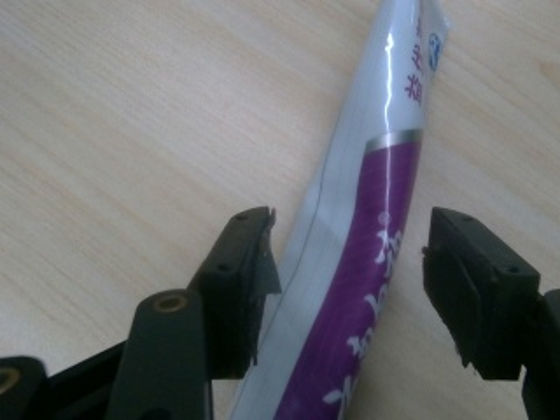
Prompt: When you look at this photo, can you tell me which of the two, the point at (447, 203) or the tube near (364, 263), is positioned farther away from the camera that took it?
Response: the point at (447, 203)

Prompt: When you look at this photo, can you tell me which of the two, the point at (219, 107) or the point at (363, 284), is positioned farther away from the camera that took it?
Response: the point at (219, 107)

Prompt: When you look at this photo, can you tell me which of the two, the point at (489, 342) or the point at (466, 69), is positioned farther away from the camera that took it?
Response: the point at (466, 69)

Prompt: Camera distance of the point at (471, 158)?
Response: 136 millimetres

Prompt: I'd like the distance from the camera to the point at (483, 112).
Response: 140 millimetres

Prompt: How far off is the point at (219, 107) from the tube near (364, 263)?
Response: 82 millimetres

Prompt: The point at (483, 112) from the point at (466, 69), distance?
Response: 19 millimetres

